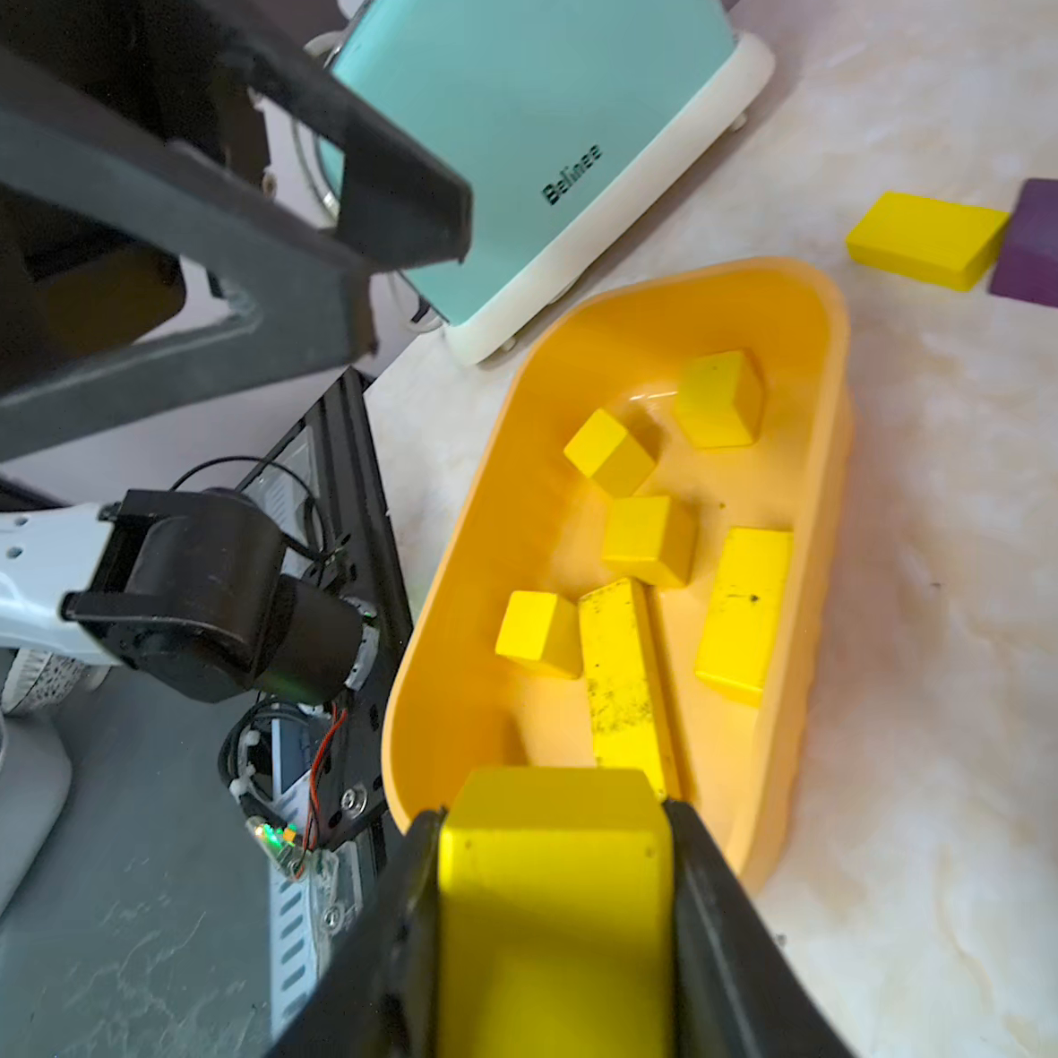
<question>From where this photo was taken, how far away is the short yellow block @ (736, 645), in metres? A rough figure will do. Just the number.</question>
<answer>0.22</answer>
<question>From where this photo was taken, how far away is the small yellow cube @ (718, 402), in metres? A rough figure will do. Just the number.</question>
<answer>0.27</answer>
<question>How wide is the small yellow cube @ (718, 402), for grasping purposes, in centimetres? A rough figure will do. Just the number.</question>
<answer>4</answer>
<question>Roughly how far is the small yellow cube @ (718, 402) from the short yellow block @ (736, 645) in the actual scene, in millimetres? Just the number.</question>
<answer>103</answer>
